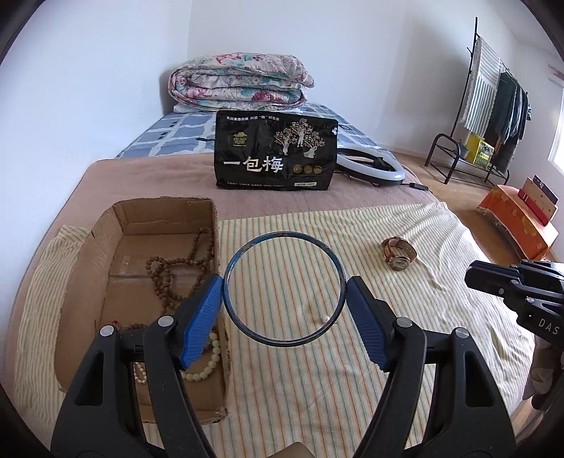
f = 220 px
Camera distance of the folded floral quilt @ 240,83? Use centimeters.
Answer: 91.8 centimeters or so.
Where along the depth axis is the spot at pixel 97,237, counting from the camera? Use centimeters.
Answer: Somewhere near 20.7 centimeters.
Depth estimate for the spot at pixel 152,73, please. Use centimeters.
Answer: Its depth is about 67.9 centimeters.
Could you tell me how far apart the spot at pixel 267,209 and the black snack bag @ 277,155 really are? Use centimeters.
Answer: Roughly 10.7 centimeters in a straight line.
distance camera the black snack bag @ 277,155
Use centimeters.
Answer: Around 40.0 centimeters.
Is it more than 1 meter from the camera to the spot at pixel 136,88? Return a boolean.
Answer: false
